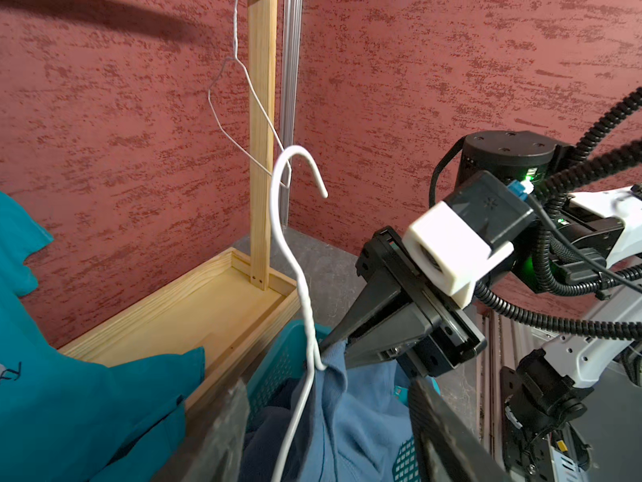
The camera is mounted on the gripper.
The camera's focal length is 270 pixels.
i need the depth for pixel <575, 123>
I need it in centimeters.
~53.6 cm

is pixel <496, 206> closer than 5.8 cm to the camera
No

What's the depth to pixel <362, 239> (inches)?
~35.2 in

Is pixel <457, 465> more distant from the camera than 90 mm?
No

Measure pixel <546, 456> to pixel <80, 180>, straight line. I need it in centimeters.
~87.2 cm

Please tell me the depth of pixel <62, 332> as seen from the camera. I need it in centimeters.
~49.8 cm

